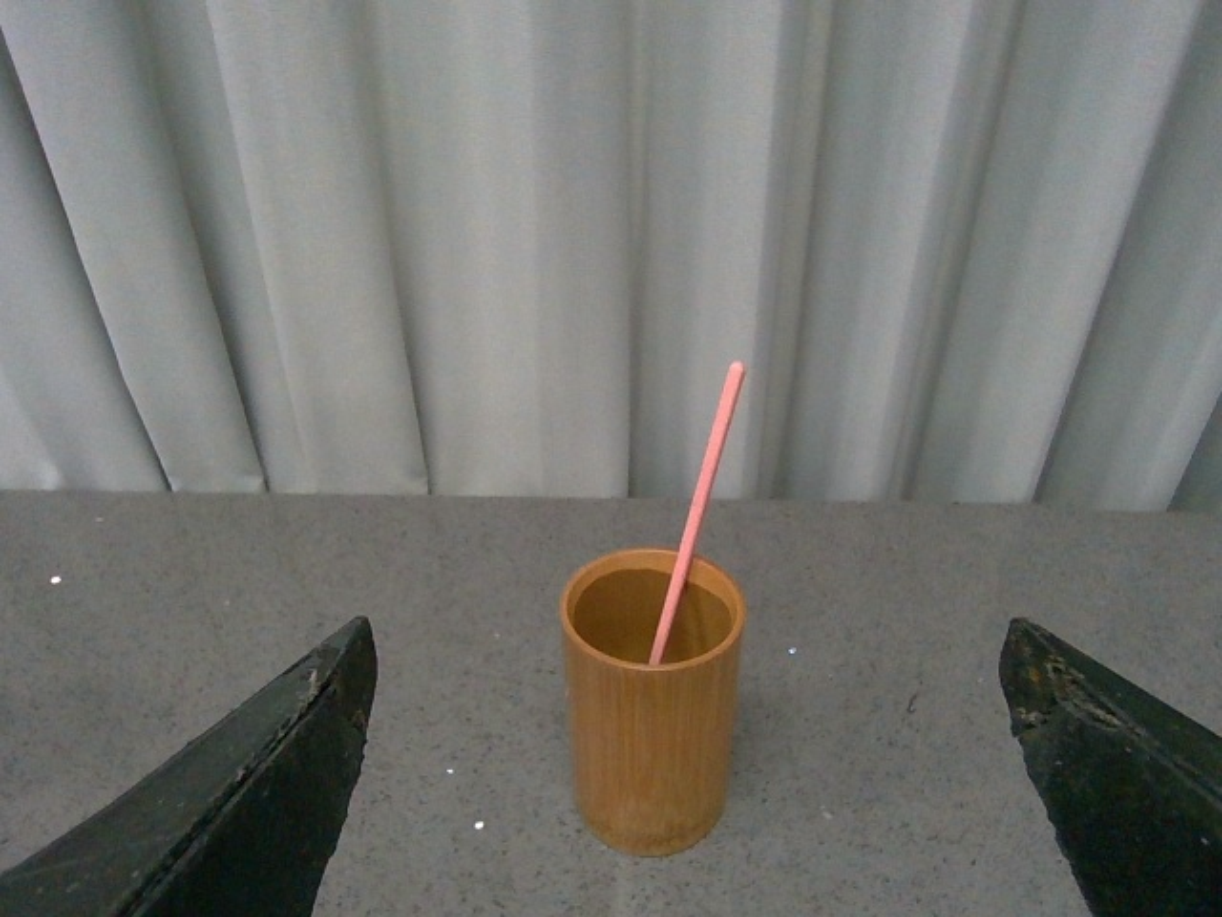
How wide must the gripper open to fit around the cup @ (652, 726)?
7.4 centimetres
What's the real length of the cup @ (652, 726), longest dimension?
14.9 centimetres
